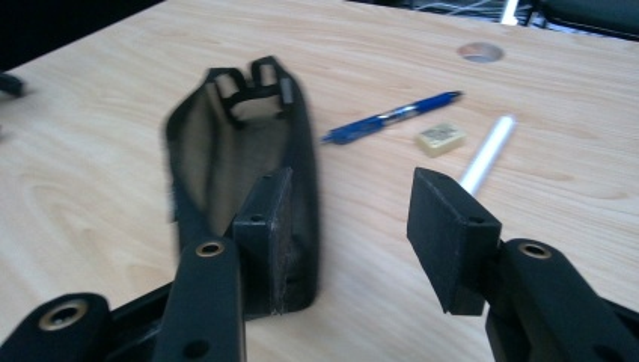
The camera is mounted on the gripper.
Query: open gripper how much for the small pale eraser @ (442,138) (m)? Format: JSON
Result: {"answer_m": 0.023}
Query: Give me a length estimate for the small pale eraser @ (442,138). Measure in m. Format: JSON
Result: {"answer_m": 0.035}
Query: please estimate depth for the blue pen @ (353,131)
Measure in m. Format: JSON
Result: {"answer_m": 0.286}
